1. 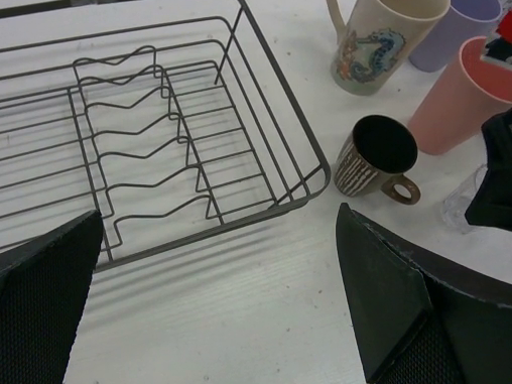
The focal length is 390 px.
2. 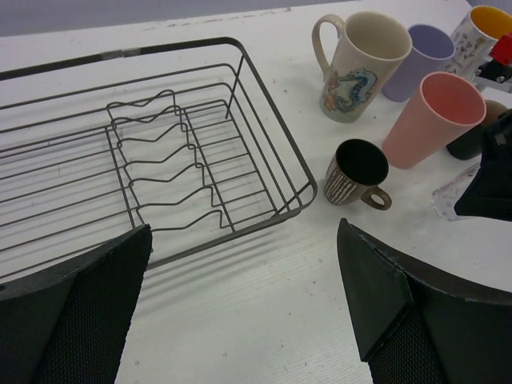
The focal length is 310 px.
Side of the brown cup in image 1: right.
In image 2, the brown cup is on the right.
